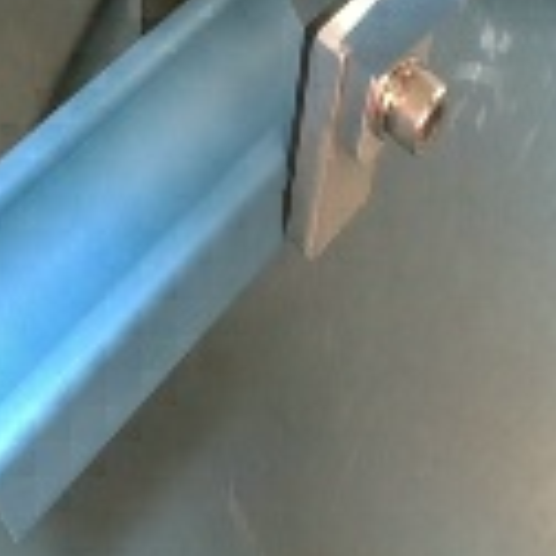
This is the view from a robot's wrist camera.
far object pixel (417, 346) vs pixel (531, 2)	pixel (531, 2)
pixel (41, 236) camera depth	11.7 cm
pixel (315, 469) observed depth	17.1 cm
